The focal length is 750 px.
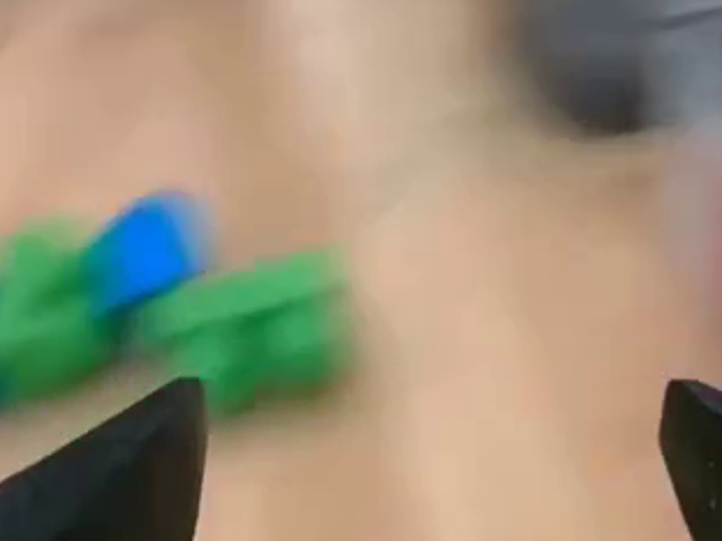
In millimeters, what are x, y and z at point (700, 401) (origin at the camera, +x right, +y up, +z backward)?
(44, -17, -96)

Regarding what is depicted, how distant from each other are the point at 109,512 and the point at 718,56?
0.247 meters

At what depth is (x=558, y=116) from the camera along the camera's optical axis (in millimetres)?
340

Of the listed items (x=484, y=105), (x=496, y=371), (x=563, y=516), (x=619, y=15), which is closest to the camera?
(x=563, y=516)

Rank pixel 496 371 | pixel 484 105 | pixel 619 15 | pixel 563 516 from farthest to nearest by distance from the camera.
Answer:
pixel 484 105 > pixel 619 15 > pixel 496 371 > pixel 563 516

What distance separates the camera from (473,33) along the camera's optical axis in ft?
1.326

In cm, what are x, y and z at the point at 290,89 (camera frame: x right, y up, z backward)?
(-3.6, 9.3, -38.7)

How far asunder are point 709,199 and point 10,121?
0.338 metres

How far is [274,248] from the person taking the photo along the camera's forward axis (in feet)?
1.001

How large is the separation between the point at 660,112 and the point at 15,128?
31.6 centimetres

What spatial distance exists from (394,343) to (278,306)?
45mm

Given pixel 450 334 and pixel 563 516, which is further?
pixel 450 334

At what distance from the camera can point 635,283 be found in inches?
10.63

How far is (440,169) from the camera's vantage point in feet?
1.077

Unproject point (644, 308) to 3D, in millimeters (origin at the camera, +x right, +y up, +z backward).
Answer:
(99, -13, -262)

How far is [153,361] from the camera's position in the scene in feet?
0.872

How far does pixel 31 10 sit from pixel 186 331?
34.0cm

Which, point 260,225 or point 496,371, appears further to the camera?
point 260,225

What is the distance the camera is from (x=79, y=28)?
458mm

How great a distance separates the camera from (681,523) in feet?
0.685

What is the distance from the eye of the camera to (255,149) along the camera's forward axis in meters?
0.355

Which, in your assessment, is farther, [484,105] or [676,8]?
[484,105]

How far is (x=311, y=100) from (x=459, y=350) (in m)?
0.175
